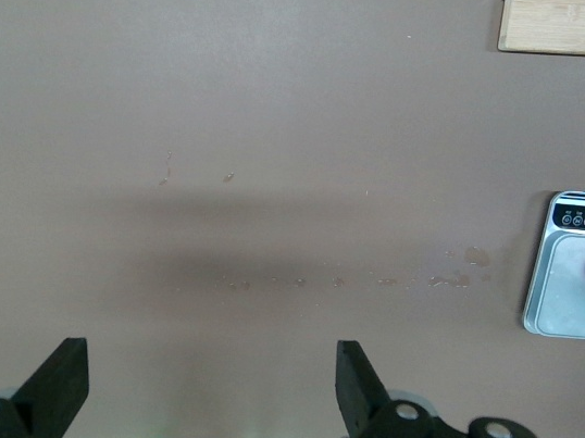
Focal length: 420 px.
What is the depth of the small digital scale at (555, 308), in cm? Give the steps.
Real size ≈ 18.9 cm
Edges: (554, 197), (554, 336)
Size in pixels = 336 - 197 = 139 px
Depth = focal length × real size / size in pixels = 420 × 18.9 / 139 = 57.1 cm
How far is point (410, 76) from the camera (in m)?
0.526
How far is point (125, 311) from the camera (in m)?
0.591
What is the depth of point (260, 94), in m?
0.530
